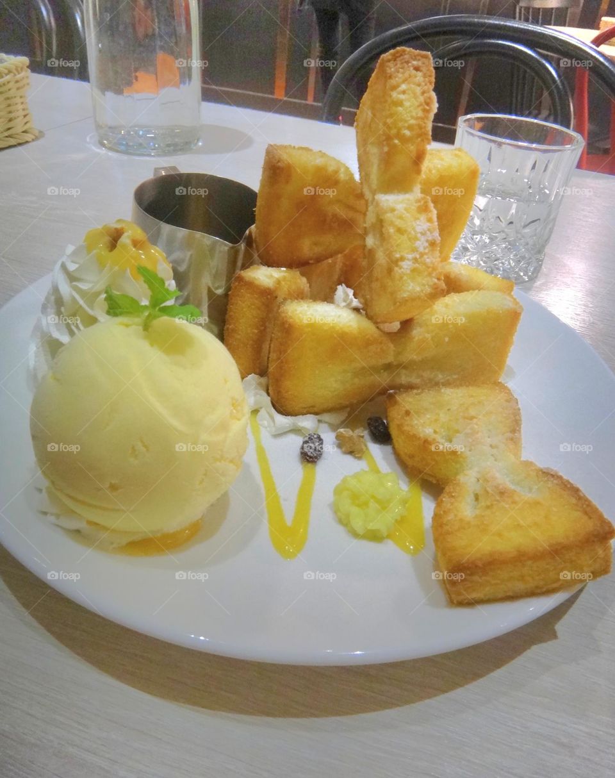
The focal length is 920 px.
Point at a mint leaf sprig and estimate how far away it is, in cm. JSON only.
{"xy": [154, 302], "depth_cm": 27.4}
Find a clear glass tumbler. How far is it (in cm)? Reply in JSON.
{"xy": [514, 191], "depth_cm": 45.0}
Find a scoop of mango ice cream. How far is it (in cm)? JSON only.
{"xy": [141, 423], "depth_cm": 26.9}
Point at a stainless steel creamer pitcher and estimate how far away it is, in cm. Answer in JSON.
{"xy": [199, 234], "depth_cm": 35.3}
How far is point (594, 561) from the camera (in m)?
0.274
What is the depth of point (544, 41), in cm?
59.5
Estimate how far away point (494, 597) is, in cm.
26.7
